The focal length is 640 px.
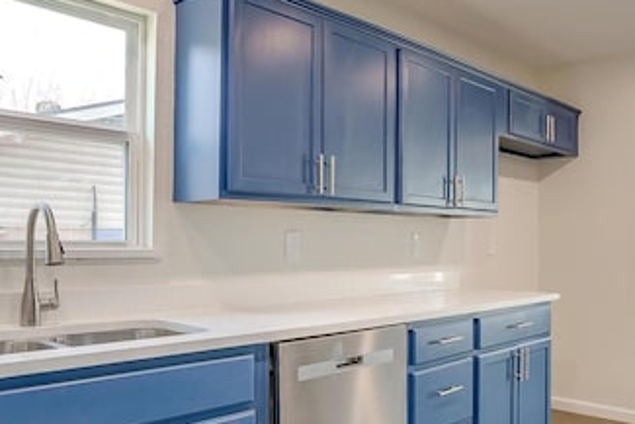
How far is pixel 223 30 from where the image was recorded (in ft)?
7.70

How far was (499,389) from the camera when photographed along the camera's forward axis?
3048mm

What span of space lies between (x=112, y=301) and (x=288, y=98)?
1010 millimetres

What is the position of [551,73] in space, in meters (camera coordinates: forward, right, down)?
(4.77, 1.75, -1.02)

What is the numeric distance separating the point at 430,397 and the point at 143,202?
1410mm

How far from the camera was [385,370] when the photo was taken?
240cm

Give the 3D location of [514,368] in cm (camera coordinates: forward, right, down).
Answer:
(316, 100, 79)

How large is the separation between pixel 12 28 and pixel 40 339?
107 centimetres

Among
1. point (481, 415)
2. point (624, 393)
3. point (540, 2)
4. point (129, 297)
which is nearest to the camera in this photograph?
point (129, 297)

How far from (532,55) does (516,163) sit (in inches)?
29.6

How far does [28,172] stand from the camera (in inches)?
89.9

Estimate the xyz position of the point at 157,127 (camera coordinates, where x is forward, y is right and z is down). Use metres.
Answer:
(2.52, -0.61, -0.32)

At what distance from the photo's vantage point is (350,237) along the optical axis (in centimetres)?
327

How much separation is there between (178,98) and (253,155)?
404 millimetres

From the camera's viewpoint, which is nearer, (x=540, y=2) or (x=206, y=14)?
(x=206, y=14)

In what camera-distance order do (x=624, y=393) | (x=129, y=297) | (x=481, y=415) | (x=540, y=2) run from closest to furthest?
(x=129, y=297) < (x=481, y=415) < (x=540, y=2) < (x=624, y=393)

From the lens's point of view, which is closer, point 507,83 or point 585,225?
point 507,83

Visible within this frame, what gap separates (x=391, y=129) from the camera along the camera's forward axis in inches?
118

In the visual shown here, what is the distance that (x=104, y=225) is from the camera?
8.03 feet

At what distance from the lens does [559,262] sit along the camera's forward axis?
183 inches

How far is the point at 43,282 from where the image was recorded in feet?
7.08

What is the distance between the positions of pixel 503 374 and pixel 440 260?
938 millimetres

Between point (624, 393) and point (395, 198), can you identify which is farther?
point (624, 393)
